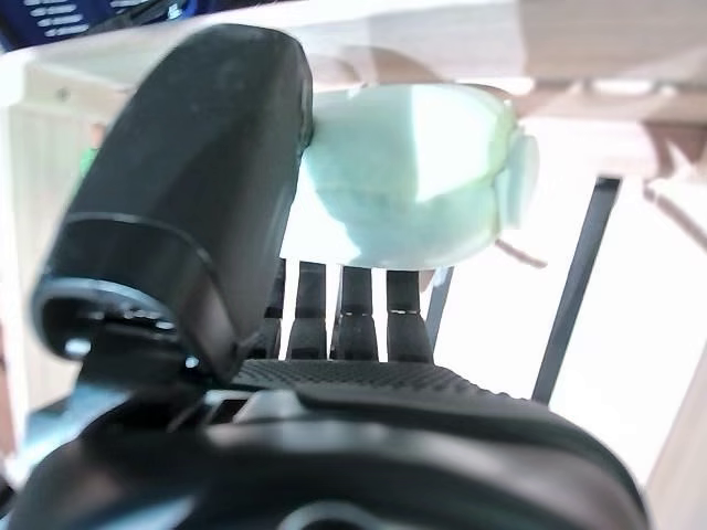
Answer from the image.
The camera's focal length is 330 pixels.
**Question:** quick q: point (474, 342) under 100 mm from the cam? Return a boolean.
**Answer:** False

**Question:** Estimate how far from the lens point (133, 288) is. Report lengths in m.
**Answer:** Close to 0.048 m.

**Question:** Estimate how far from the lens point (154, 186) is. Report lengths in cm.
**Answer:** Close to 5.5 cm.

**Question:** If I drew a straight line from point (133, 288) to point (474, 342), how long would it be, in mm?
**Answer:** Close to 231 mm.

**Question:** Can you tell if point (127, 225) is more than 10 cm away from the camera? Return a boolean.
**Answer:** False

